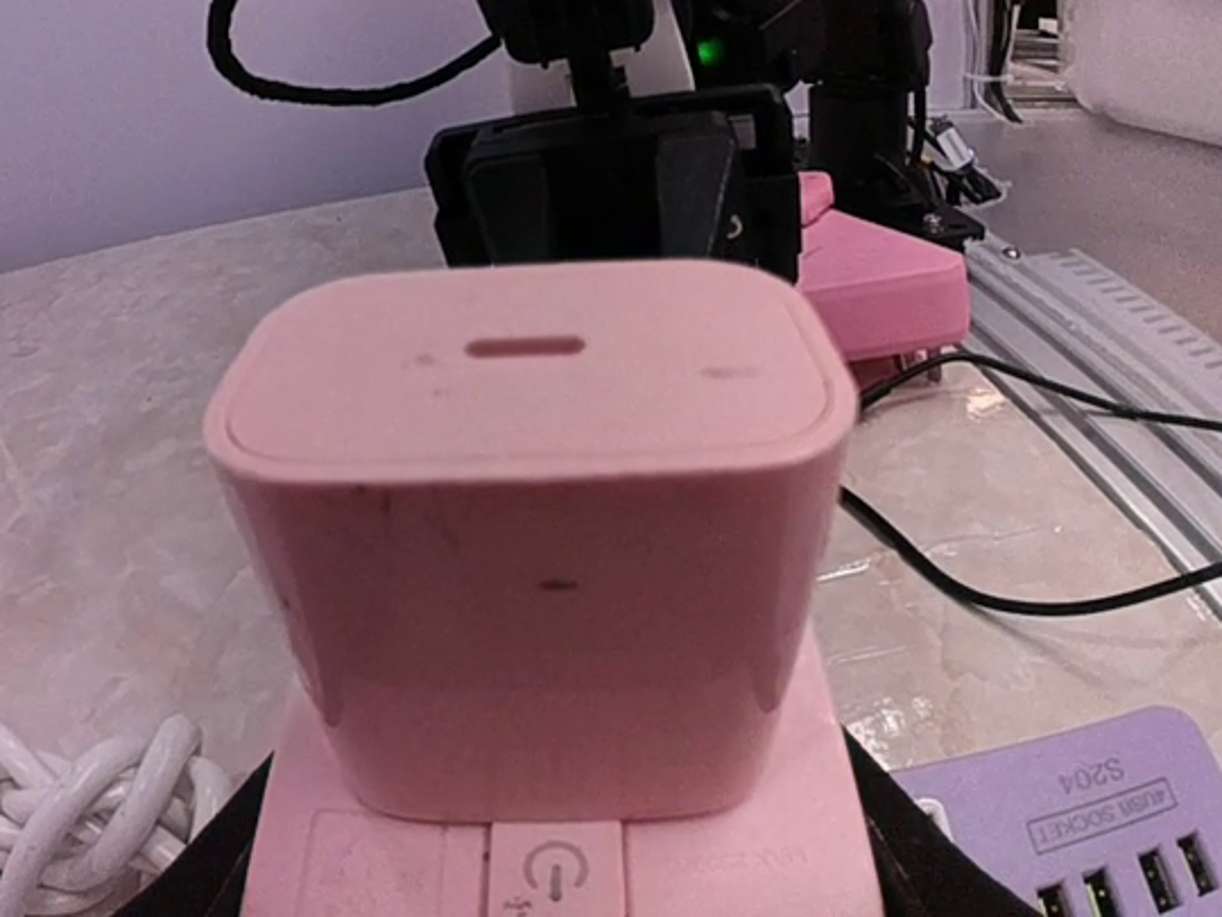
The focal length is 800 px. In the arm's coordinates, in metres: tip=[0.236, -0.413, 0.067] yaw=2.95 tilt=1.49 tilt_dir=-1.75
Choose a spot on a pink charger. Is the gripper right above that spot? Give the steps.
Pink charger: at (532, 496)
Where the gripper would land: (557, 770)
Gap right in the picture ≈ 0.005 m, ignoring height (the point only appears left of the landing spot because of the viewpoint)
Gap up in the picture ≈ -0.020 m, ignoring height (the point only appears above the landing spot because of the viewpoint)
Picture right, in the arm's axes = (cos(yaw), sin(yaw)) = (cos(2.95), sin(2.95)) = (-0.982, 0.190)
Picture up, in the arm's axes = (-sin(yaw), cos(yaw)) = (-0.190, -0.982)
Move = gap right × picture right + gap up × picture up = 0.005 × (-0.982, 0.190) + (-0.020) × (-0.190, -0.982) = (-0.001, 0.021) m
Target = tip + move = (0.236, -0.413) + (-0.001, 0.021) = (0.235, -0.392) m
Distance to move = √((-0.001)² + 0.021²) = 0.021 m
Lined up (within 0.02 m)? 0.021 ≥ 0.02, so no
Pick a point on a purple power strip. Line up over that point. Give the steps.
Purple power strip: at (1100, 820)
Where the gripper would land: (557, 770)
Gap right in the picture ≈ 0.092 m
Gap up in the picture ≈ -0.009 m
Picture right, in the arm's axes = (cos(yaw), sin(yaw)) = (cos(2.95), sin(2.95)) = (-0.982, 0.190)
Picture up, in the arm's axes = (-sin(yaw), cos(yaw)) = (-0.190, -0.982)
Move = gap right × picture right + gap up × picture up = 0.092 × (-0.982, 0.190) + (-0.009) × (-0.190, -0.982) = (-0.089, 0.026) m
Target = tip + move = (0.236, -0.413) + (-0.089, 0.026) = (0.147, -0.387) m
Distance to move = √((-0.089)² + 0.026²) = 0.093 m
Already lined up (within 0.02 m)? 0.093 ≥ 0.02, so no
